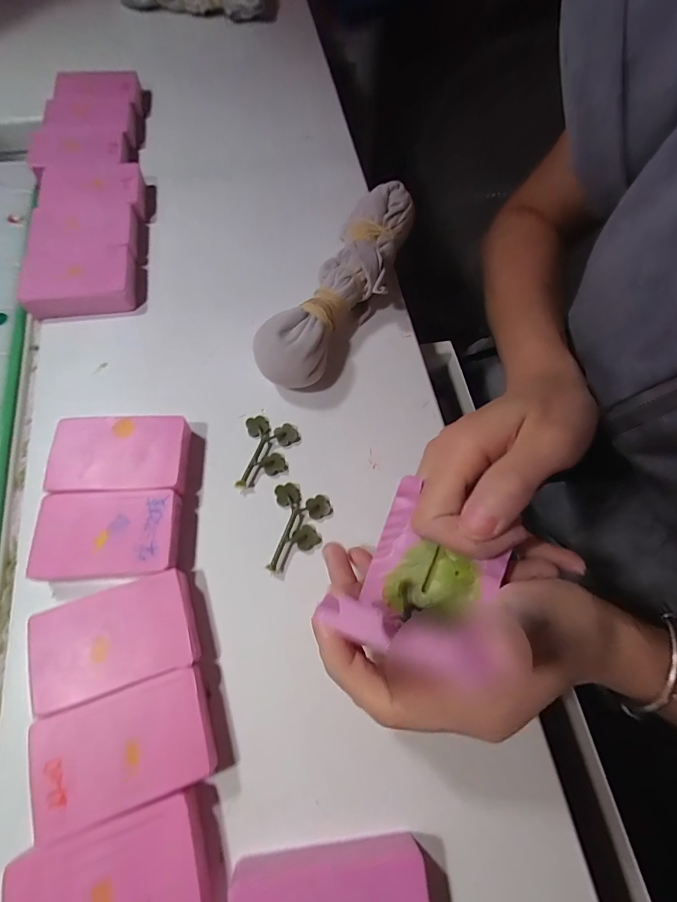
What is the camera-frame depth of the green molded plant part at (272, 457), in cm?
25.4
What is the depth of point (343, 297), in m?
0.26
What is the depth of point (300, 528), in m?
0.23
